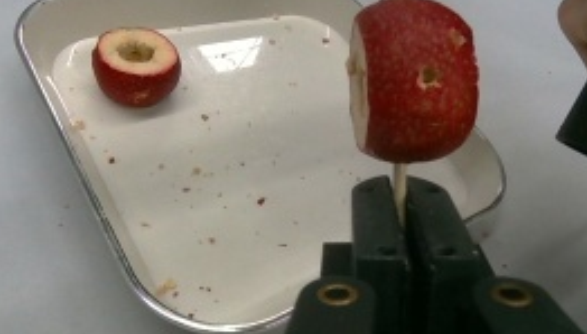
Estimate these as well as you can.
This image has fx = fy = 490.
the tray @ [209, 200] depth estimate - 16.7 centimetres
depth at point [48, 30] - 18.8 centimetres
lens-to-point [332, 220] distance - 17.4 centimetres
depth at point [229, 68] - 21.2 centimetres
